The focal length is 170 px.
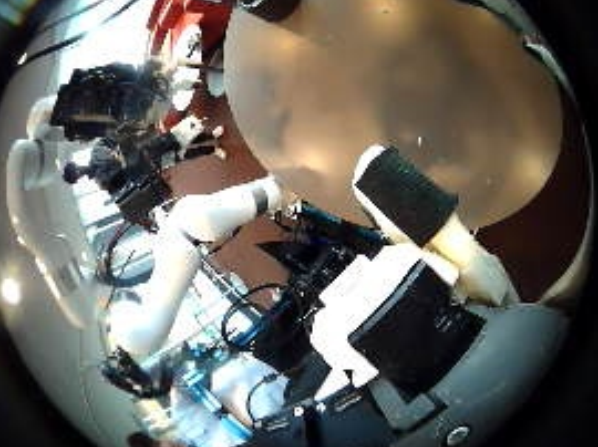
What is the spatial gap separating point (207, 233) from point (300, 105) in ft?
1.121

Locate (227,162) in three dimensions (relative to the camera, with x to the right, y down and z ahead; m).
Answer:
(-0.870, -0.727, 1.833)

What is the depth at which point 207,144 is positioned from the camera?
5.741 feet

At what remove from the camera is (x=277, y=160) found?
40.7 cm

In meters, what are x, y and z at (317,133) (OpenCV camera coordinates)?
(0.041, -0.184, 0.317)

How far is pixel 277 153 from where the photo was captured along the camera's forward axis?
1.308ft

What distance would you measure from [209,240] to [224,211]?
72 mm

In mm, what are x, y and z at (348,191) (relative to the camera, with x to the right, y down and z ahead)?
(103, -64, 335)

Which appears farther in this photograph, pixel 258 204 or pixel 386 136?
pixel 258 204

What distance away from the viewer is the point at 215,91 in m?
1.382

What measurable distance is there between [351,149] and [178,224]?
38.5 cm

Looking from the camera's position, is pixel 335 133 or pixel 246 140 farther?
pixel 246 140

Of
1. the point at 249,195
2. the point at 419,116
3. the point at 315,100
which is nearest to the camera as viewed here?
the point at 419,116

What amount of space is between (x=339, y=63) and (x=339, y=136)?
0.145m

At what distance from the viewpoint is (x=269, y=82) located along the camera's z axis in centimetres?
31.8

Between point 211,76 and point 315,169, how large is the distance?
82.19 inches

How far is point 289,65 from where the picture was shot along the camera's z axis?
0.889 ft

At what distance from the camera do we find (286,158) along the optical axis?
0.388 m

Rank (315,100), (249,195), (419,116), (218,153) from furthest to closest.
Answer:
(218,153)
(249,195)
(315,100)
(419,116)

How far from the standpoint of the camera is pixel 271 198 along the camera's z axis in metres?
0.431

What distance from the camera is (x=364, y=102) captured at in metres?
0.240

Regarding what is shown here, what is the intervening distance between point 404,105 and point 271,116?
297 mm

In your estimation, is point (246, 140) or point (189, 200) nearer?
point (189, 200)
